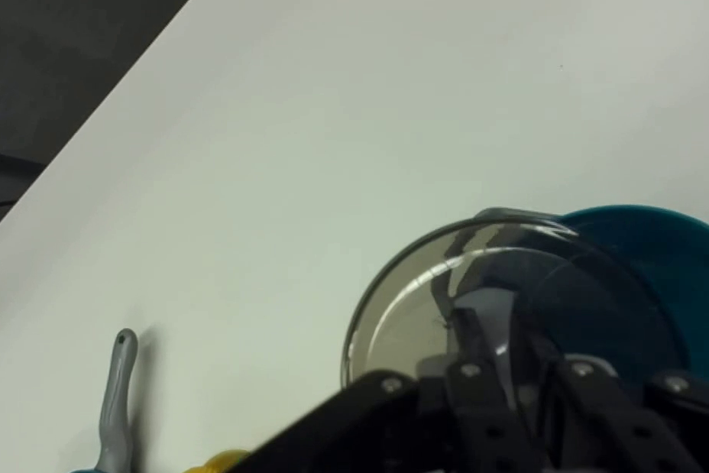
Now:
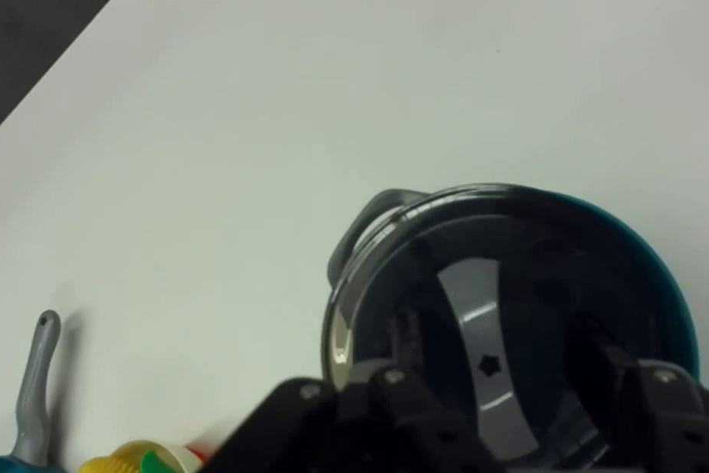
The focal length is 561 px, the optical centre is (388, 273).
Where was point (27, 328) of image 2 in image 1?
[104, 346]
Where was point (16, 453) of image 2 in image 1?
[100, 467]
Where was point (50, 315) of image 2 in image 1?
[127, 334]
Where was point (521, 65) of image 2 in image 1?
[584, 76]
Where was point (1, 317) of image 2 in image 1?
[74, 337]
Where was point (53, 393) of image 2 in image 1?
[133, 407]
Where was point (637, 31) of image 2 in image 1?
[699, 39]
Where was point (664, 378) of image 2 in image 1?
on the gripper
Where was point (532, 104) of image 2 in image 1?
[597, 112]
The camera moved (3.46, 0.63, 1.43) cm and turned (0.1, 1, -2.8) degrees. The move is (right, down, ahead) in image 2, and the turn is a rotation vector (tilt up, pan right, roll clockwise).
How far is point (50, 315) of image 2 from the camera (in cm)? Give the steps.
Same point in image 1: (127, 334)
Lens distortion: small
Without the rotation = (127, 334) rotated by (-0.1, -1, 2.8) degrees = (112, 322)
Disparity in x = 112 - 50 = 62 px
Pixels from centre = 112 - 388 = -276 px
Depth = (focal length * move right - pixels from centre * move ahead) / disparity = (561 * 3.46 - (-276) * 1.43) / 62 = (1941.06 - (-394.68)) / 62 = 2335.74 / 62 = 37.7 cm
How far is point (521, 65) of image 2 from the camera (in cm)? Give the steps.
Same point in image 1: (584, 76)
Lens distortion: small
Without the rotation = (584, 76) rotated by (-0.1, -1, 2.8) degrees = (582, 88)
Disparity in x = 582 - 521 = 61 px
Pixels from centre = 582 - 388 = 194 px
Depth = (focal length * move right - pixels from centre * move ahead) / disparity = (561 * 3.46 - 194 * 1.43) / 61 = (1941.06 - 277.42) / 61 = 1663.64 / 61 = 27.3 cm
